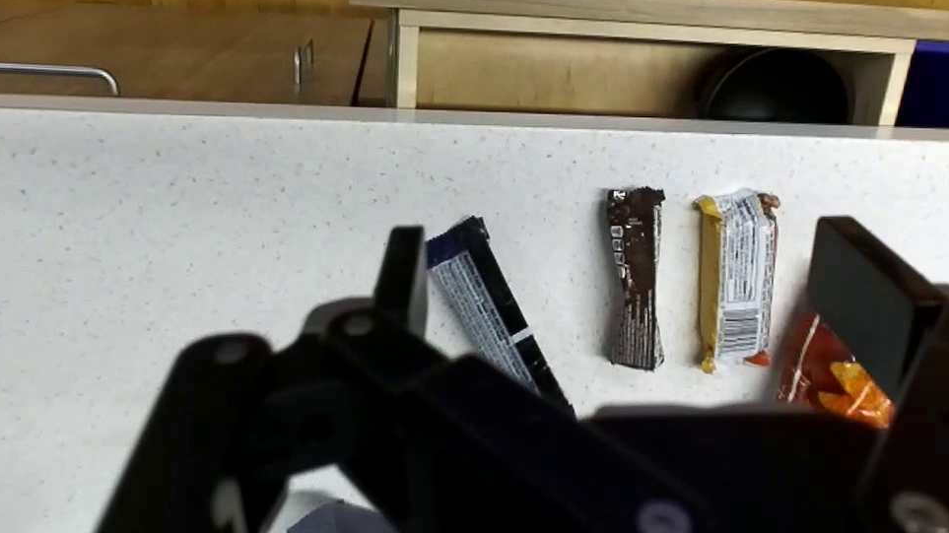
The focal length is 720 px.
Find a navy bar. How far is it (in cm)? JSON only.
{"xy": [495, 320], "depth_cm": 45.7}
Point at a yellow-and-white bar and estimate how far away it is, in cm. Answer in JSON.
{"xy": [740, 283], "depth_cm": 47.7}
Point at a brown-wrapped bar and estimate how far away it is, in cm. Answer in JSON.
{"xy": [637, 277], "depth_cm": 45.9}
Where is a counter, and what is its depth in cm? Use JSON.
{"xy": [93, 266], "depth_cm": 42.5}
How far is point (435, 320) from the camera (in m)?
0.465
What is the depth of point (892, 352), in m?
0.130
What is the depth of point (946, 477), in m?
0.074
